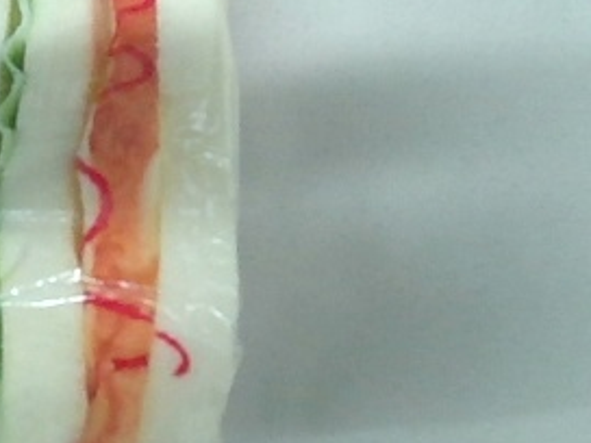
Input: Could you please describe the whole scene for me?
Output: A sandwich in clear plastic wrap stands along the left side, with pale bread, an orange-pink filling and thin red strands. A bit of green shows at the far left edge. The rest of the view is a plain, slightly blurry grey surface.
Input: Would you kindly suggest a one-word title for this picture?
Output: Lunch
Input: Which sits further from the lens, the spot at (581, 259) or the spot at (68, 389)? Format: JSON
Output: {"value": "spot at (581, 259)"}
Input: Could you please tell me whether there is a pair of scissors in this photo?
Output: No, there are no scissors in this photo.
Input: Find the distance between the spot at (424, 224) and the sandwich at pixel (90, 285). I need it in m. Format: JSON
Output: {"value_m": 0.161}
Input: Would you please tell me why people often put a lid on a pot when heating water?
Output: A lid keeps heat and steam in, so the water boils sooner.
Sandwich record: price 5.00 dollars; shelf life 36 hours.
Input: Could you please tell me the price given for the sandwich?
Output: 5.00 dollars
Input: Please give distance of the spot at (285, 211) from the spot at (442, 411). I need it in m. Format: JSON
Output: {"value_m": 0.086}
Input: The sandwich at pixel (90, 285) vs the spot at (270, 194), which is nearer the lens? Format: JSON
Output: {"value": "sandwich at pixel (90, 285)"}
